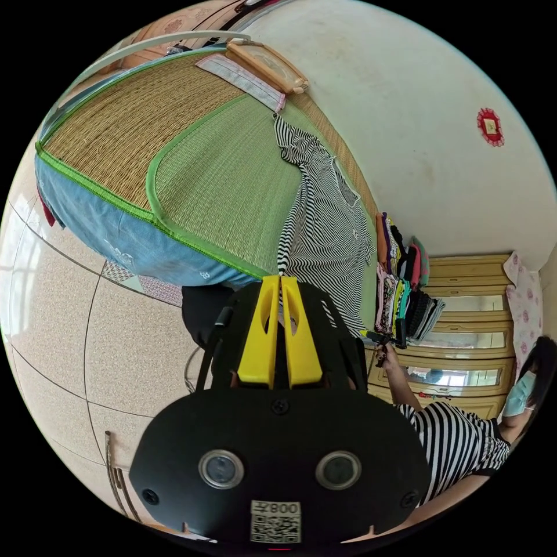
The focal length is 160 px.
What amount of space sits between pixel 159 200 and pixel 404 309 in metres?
1.480

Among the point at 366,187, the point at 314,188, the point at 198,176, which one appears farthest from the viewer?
the point at 366,187

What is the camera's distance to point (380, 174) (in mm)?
1028

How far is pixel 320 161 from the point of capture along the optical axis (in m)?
0.629

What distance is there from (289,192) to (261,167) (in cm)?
12.0

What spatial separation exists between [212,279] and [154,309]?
2.193 feet

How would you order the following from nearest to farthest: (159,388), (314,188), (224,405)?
(224,405)
(314,188)
(159,388)

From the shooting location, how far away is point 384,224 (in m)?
1.220

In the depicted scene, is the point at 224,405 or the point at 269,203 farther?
the point at 269,203

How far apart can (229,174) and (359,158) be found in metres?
1.227

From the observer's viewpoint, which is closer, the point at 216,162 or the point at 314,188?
the point at 216,162

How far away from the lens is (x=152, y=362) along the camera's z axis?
2.313ft

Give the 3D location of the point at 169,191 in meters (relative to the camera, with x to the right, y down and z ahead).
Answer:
(-0.204, -0.167, 0.233)

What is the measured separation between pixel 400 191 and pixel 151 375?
2.306 metres

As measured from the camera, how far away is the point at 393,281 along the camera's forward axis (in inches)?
45.07

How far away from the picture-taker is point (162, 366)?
2.450ft

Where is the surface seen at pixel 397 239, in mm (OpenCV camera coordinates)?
(1026, -369, 1181)

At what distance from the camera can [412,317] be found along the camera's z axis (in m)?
1.256

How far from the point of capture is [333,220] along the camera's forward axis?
67.0cm

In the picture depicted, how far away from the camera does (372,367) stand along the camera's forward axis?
1.691 metres

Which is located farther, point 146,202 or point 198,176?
point 198,176

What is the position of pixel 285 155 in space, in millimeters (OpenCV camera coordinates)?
(20, -435, 461)

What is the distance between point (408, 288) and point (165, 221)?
1512mm
